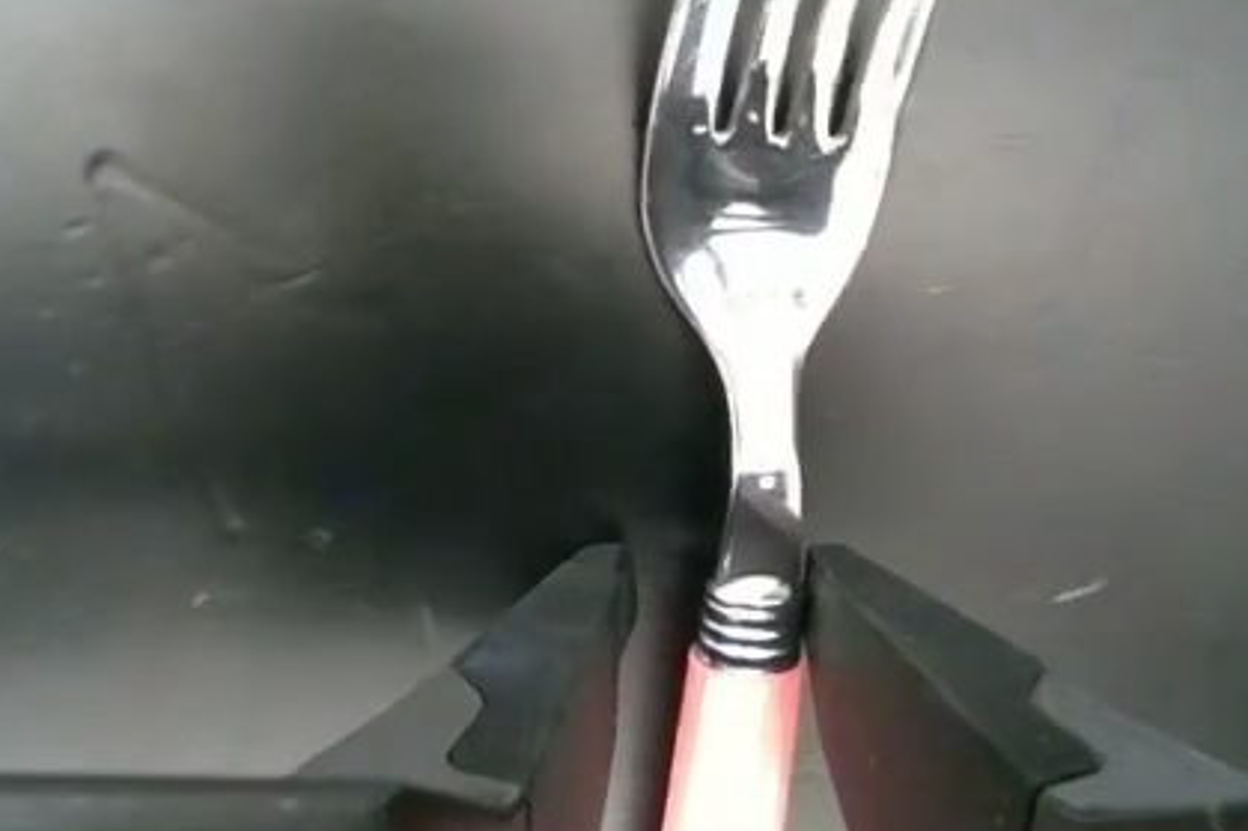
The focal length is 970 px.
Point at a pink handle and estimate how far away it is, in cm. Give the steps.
Pixel: (737, 737)
Edge pixels: (669, 794), (784, 810)
Size in the image = √((784 − 669)² + (810 − 794)²) = 116 px
Actual size ≈ 1.2 cm
Distance from the camera = focal length × actual size / size in the image = 970 × 1.2 / 116 = 10.0 cm
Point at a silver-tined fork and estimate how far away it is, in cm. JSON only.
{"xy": [763, 168], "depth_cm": 8.2}
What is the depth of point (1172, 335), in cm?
9.5
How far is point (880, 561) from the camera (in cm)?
9.8
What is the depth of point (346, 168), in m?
0.077
